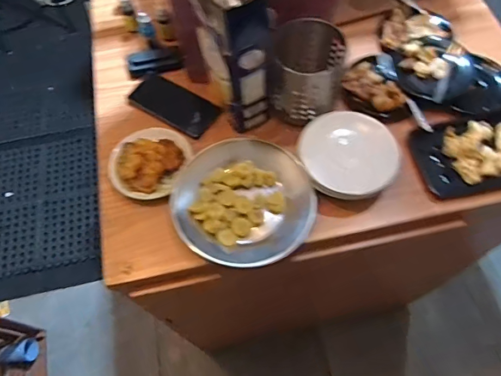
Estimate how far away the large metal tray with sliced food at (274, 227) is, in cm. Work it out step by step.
Opposite edges: (169, 202), (317, 202)
Actual size ≈ 23.4 cm
Size in the image = 317 − 169 = 148 px
Focal length ≈ 400 px
Distance = focal length × actual size / size in the image = 400 × 23.4 / 148 = 63.2 cm
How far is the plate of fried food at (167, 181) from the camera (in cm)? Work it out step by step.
Opposite edges: (109, 157), (192, 157)
Actual size ≈ 13.6 cm
Size in the image = 192 − 109 = 83 px
Distance = focal length × actual size / size in the image = 400 × 13.6 / 83 = 65.5 cm
